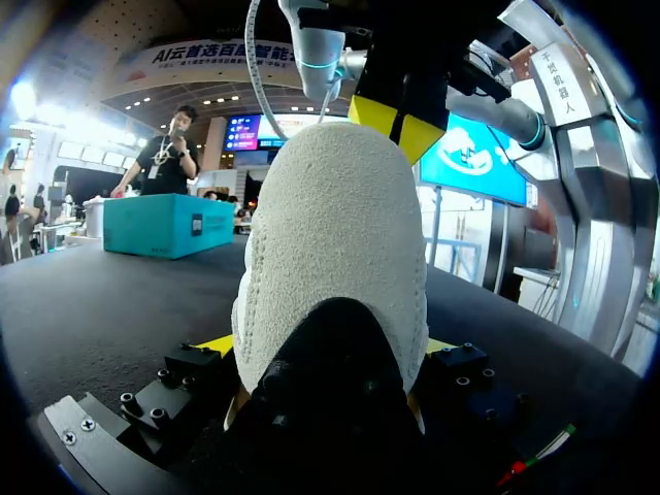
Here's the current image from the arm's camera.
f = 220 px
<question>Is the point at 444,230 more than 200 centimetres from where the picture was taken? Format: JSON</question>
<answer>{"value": true}</answer>
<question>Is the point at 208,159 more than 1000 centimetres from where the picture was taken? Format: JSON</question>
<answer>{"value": false}</answer>
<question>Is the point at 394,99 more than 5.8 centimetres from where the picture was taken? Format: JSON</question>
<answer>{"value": true}</answer>
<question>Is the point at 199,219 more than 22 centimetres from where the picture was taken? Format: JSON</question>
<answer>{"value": true}</answer>
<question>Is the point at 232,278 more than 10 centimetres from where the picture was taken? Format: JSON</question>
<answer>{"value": true}</answer>
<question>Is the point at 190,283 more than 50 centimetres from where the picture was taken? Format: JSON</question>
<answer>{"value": false}</answer>
